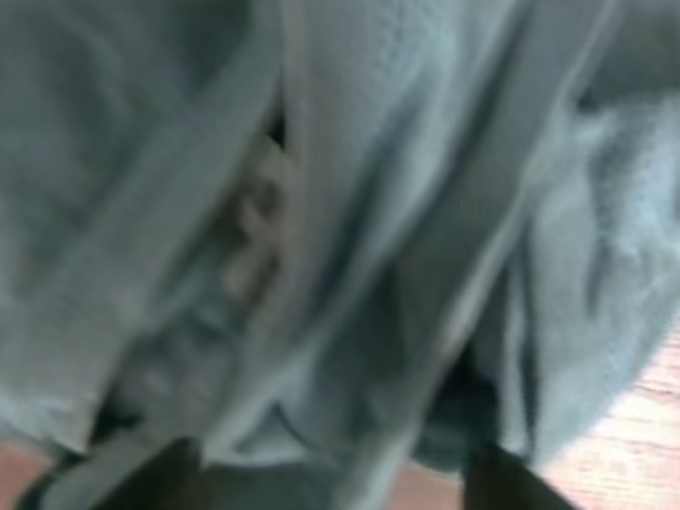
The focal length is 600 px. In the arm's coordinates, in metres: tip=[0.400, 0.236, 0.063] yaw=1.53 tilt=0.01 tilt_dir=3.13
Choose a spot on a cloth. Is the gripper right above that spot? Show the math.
Cloth: pixel (361, 297)
Spot straight below the gripper: (332, 415)
Error right in the image ~ 0.005 m
Error up in the image ~ 0.025 m
Image right, in the arm's axes = (cos(yaw), sin(yaw)) = (cos(1.53), sin(1.53)) = (0.041, 0.999)
Image up, in the arm's axes = (-sin(yaw), cos(yaw)) = (-0.999, 0.041)
Move = error right * image right + error up * image up = 0.005 * (0.041, 0.999) + 0.025 * (-0.999, 0.041) = (-0.025, 0.006) m
Goal = tip + move = (0.400, 0.236) + (-0.025, 0.006) = (0.375, 0.242) m
Distance to move = sqrt((-0.025)**2 + 0.006**2) = 0.026 m
Lined up (within 0.02 m)? 0.026 >= 0.02, so no
